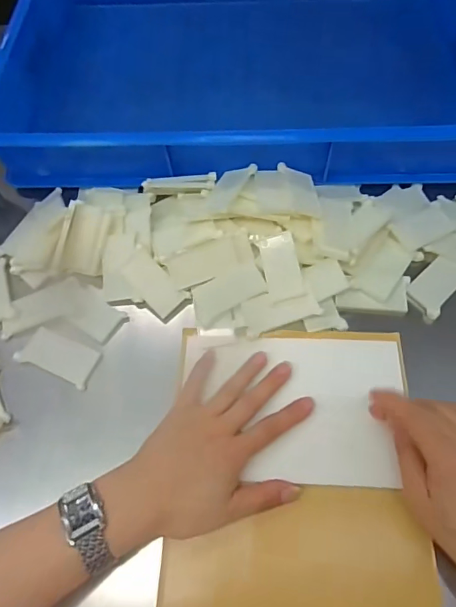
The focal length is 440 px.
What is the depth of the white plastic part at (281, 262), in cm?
43.7
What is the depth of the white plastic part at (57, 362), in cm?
40.9
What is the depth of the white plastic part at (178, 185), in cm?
48.6
